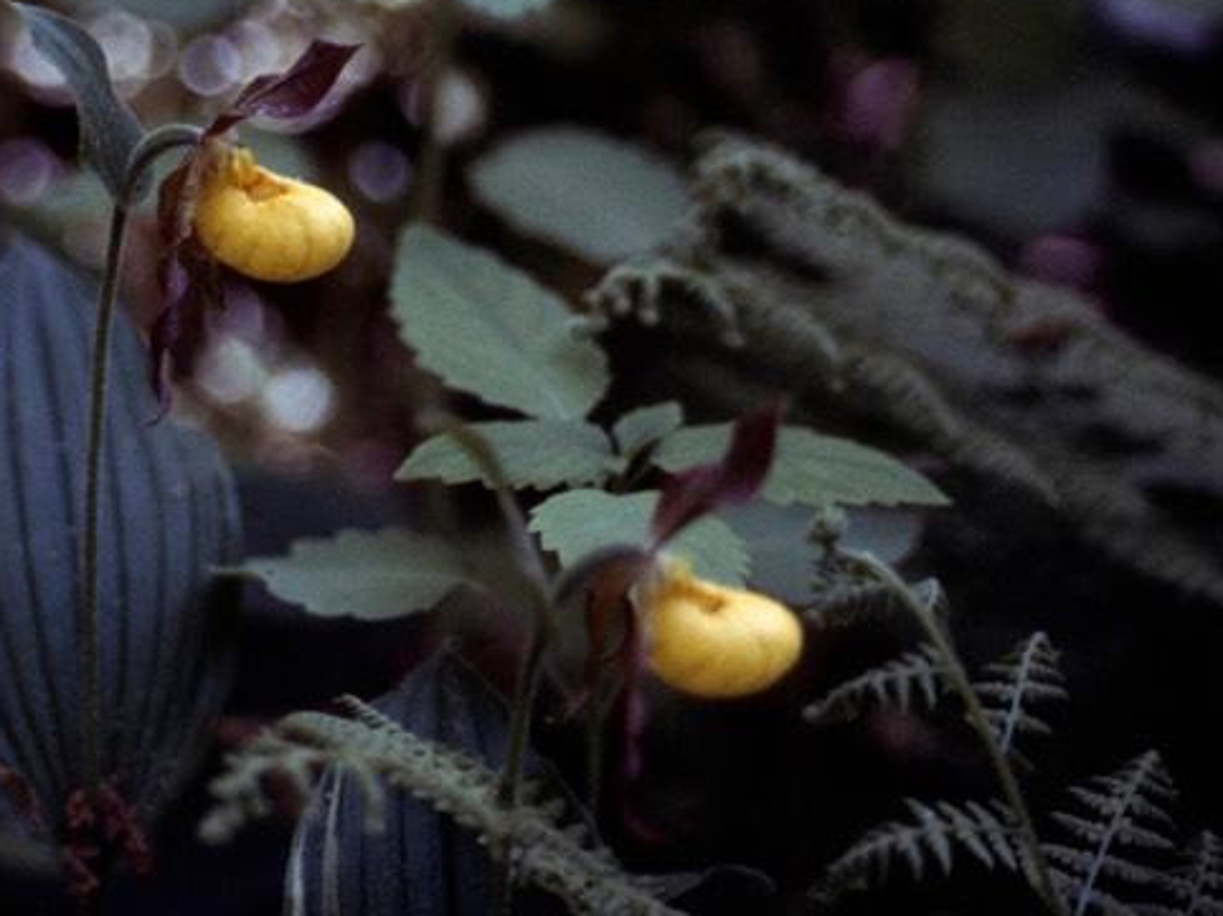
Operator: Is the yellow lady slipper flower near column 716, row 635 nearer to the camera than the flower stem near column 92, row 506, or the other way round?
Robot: the yellow lady slipper flower
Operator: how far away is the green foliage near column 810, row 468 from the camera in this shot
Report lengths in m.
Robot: 0.424 metres
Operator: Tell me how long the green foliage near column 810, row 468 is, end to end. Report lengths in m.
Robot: 0.059 metres
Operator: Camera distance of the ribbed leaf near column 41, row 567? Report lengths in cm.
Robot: 48.2 centimetres
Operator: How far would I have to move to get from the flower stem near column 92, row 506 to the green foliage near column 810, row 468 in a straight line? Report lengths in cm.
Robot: 15.2 centimetres
